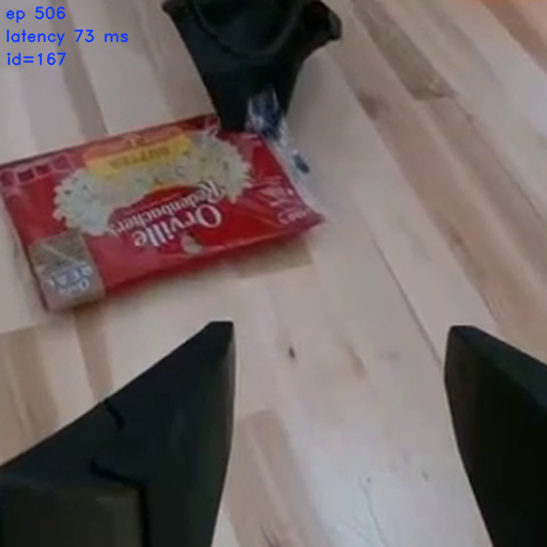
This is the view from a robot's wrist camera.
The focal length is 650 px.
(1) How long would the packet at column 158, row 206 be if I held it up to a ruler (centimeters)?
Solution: Approximately 15.3 cm
